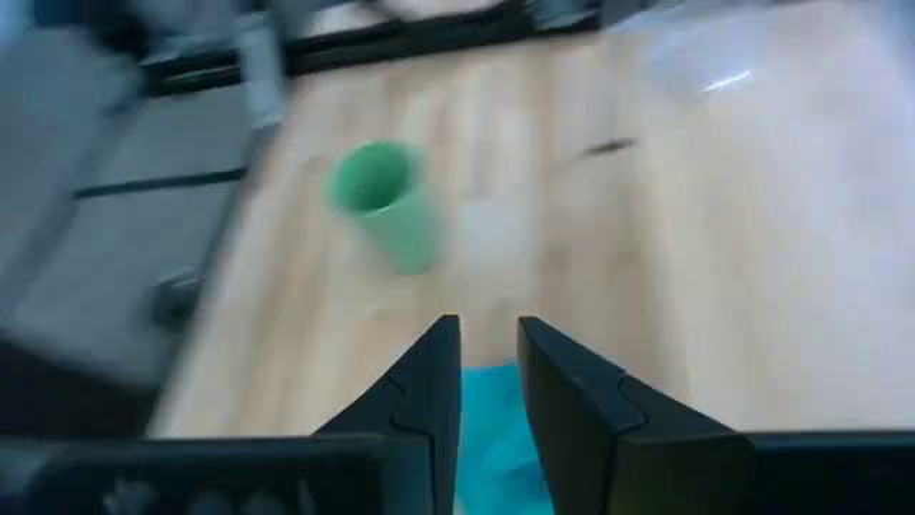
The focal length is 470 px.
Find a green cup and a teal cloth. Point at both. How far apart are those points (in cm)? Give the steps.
Green cup: pixel (376, 192), depth ≈ 45.6 cm
Teal cloth: pixel (501, 474), depth ≈ 31.4 cm
Offset across the image ≈ 23.6 cm
Depth offset = 45.6 - 31.4 = 14.2 cm
Distance = √(offset across the image² + depth offset²) = √(23.6² + 14.2²) = 27.5 cm
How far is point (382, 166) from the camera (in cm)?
43.7
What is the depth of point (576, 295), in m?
0.433
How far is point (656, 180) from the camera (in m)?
0.308
